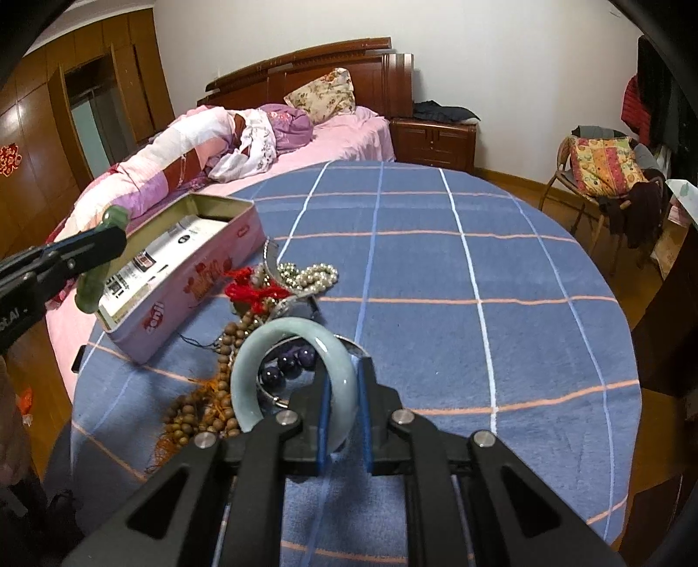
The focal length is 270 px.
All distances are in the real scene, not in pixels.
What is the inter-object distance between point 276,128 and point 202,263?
3.559 feet

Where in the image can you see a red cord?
(251, 288)

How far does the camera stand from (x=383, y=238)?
0.260 meters

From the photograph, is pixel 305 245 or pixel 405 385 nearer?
pixel 405 385

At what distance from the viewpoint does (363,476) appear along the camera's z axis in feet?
0.396

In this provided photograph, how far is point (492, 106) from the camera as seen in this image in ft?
4.123

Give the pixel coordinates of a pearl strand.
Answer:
[312,275]

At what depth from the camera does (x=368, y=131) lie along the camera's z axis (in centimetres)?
121.9

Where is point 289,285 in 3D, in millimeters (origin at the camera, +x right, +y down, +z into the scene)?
(-41, -10, 212)

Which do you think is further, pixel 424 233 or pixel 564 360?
pixel 424 233

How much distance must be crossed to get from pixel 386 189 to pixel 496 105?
1.800 meters

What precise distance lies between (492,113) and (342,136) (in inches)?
45.48

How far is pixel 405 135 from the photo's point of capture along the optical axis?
1.381 m

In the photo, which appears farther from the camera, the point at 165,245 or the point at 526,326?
the point at 165,245

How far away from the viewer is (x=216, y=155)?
0.892m

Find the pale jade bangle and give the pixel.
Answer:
(279, 340)

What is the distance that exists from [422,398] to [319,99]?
69.63 inches

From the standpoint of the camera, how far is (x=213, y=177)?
2.935 feet

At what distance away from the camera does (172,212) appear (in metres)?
0.304

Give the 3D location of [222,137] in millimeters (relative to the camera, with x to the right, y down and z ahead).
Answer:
(-482, -658, 875)
